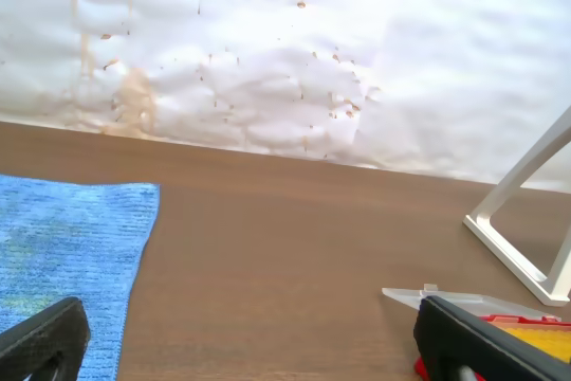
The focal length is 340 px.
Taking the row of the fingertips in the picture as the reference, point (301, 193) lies above it.
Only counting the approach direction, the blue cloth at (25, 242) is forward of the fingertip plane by 19.6 centimeters.
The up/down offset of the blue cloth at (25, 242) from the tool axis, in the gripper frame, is 12.3 centimeters down.
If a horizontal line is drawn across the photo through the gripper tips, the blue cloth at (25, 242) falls above it.
